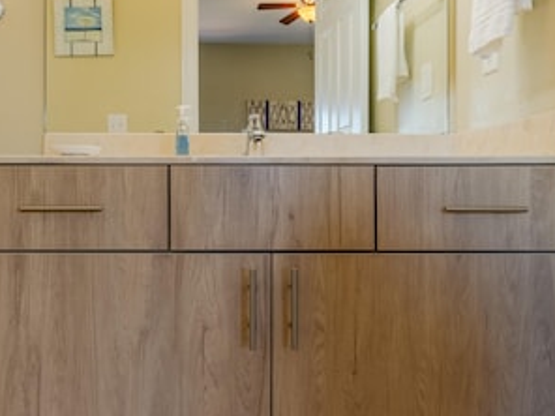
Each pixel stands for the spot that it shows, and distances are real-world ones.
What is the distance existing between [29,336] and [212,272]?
0.38 metres

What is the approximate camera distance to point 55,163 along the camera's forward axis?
0.96 metres

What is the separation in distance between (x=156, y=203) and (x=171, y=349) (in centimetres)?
29

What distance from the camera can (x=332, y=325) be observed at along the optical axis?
1.03 meters

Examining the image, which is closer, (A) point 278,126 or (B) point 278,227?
(B) point 278,227

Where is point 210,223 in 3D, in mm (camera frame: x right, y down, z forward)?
(-135, 30, 1001)

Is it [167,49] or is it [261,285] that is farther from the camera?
[167,49]

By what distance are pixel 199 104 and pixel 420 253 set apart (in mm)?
803

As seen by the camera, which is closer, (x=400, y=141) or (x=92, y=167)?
(x=92, y=167)

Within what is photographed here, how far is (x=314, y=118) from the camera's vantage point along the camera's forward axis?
157 cm

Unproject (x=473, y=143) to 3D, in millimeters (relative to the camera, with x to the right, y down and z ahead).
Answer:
(530, -182, 1495)

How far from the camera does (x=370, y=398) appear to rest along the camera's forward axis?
3.41 ft

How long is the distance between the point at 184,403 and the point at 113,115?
88 centimetres

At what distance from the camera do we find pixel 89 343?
974 millimetres

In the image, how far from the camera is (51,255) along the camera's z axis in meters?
0.96

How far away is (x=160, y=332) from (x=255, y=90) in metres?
0.83

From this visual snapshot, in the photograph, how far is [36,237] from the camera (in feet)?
3.15

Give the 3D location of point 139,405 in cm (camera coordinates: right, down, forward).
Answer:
(-27, 38, 99)

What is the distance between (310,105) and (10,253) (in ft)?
3.12

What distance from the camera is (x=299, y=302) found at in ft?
3.35

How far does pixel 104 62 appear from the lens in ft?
4.92
